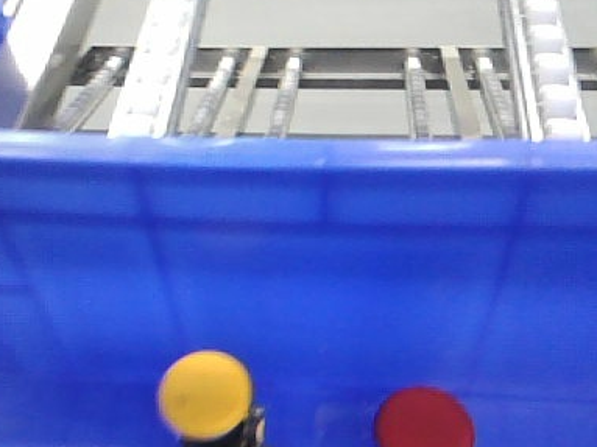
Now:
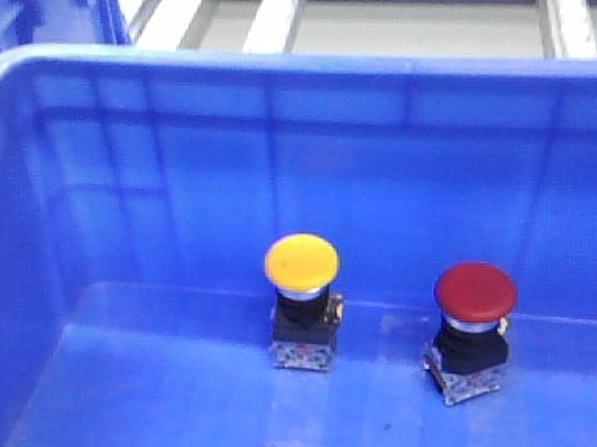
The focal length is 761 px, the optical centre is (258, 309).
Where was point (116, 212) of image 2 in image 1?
out of view
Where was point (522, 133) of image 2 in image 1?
[476, 229]
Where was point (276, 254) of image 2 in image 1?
[172, 384]
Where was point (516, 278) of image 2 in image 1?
[474, 366]
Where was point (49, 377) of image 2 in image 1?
out of view
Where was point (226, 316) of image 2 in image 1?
[129, 417]
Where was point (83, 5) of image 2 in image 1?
out of view
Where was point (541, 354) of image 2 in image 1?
out of view
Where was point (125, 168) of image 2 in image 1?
out of view
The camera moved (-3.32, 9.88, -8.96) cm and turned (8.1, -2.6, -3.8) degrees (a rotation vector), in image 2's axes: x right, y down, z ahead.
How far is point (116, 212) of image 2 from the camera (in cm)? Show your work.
Match in image 1: out of view, so can't triangulate
Estimated depth ≈ 44.8 cm
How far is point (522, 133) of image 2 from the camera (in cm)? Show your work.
Match in image 1: (476, 229)
Lens distortion: small
Corrected for the turn = (476, 229) rotated by (-8.1, 2.6, 3.8) degrees = (514, 352)
Parallax in y = 352 − 133 = 219 px
Pixels from centre = 352 − 309 = 43 px
Depth = (focal length × move down − pixels from centre × move ahead) / parallax = (761 × 9.88 − 43 × (-8.96)) / 219 = (7518.68 − (-385.28)) / 219 = 7903.96 / 219 = 36.1 cm
